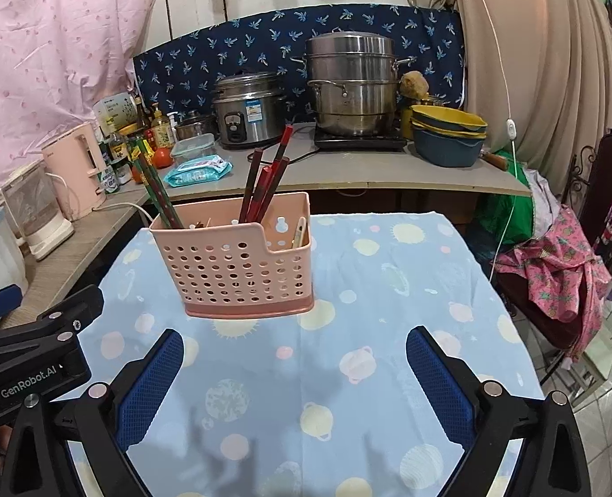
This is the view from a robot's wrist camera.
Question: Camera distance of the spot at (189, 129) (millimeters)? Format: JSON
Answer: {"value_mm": 992}

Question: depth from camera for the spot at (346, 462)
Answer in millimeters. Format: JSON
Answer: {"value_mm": 206}

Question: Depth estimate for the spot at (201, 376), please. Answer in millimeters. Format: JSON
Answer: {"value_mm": 286}

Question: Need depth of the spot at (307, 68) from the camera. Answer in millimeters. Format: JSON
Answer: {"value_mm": 735}

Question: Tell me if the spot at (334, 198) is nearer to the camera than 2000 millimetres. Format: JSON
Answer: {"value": true}

